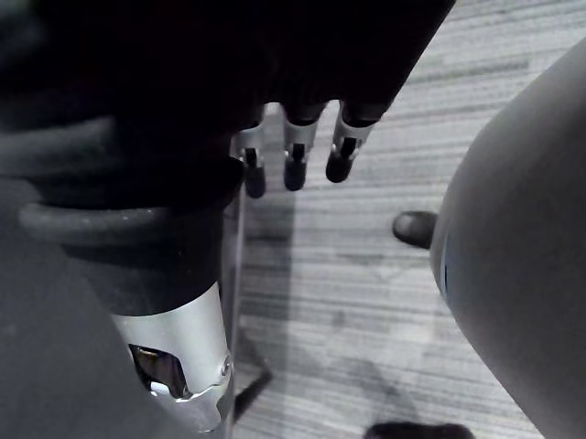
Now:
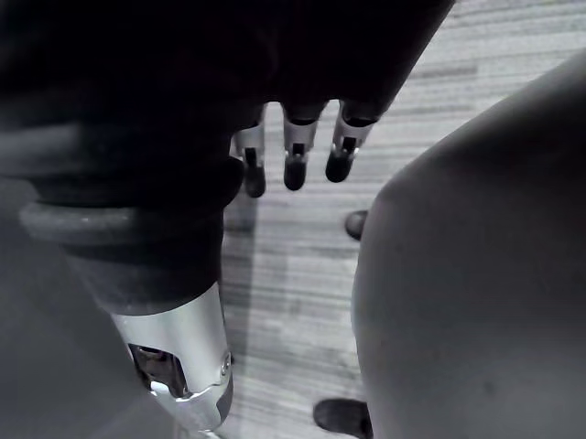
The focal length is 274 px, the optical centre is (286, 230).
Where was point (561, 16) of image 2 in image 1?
out of view
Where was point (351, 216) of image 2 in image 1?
[399, 219]
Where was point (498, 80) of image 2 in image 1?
hidden
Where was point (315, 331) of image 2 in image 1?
[361, 345]
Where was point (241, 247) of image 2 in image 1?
[277, 256]
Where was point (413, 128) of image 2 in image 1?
[462, 127]
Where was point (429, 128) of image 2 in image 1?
[481, 126]
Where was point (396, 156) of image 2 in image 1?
[445, 157]
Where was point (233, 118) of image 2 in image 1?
on the gripper
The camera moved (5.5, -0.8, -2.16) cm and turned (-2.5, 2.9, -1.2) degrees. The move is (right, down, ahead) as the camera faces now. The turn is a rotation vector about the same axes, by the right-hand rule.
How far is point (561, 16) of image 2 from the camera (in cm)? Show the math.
Same point in image 1: out of view, so can't triangulate
Estimated depth ≈ 44.6 cm
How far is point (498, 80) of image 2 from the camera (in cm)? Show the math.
Same point in image 1: hidden, so can't triangulate
Estimated depth ≈ 47.9 cm
